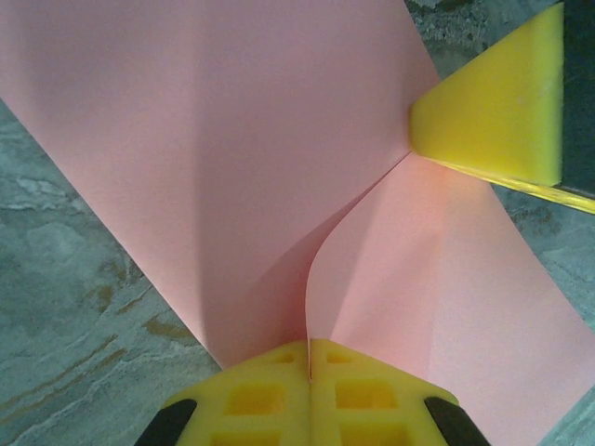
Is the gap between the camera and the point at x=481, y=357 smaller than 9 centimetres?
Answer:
no
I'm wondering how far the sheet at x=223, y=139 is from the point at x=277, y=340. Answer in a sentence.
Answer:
I'd say 5.1 centimetres.
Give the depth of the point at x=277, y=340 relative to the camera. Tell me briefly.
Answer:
9.2 centimetres, roughly.
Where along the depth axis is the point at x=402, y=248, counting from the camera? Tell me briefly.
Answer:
Somewhere near 10.6 centimetres.
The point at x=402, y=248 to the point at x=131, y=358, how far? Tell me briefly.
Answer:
Roughly 7.5 centimetres.
